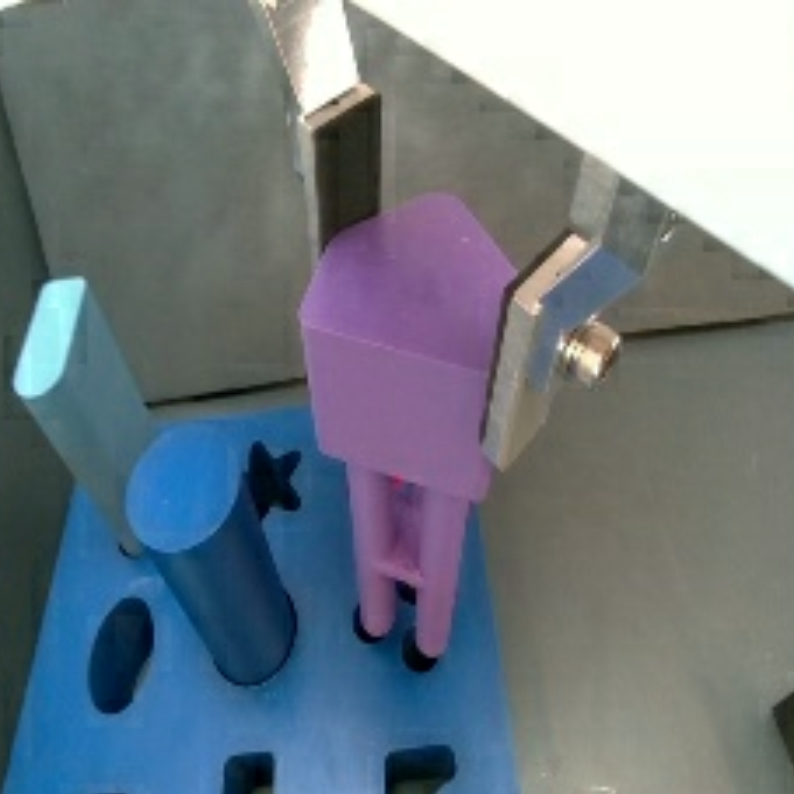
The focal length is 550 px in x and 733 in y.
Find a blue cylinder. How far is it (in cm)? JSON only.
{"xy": [187, 501], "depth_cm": 18.9}
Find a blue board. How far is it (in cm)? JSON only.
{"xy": [162, 760], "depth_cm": 24.8}
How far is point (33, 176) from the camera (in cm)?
37.6
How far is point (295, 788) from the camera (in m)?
0.239
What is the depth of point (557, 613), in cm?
32.0
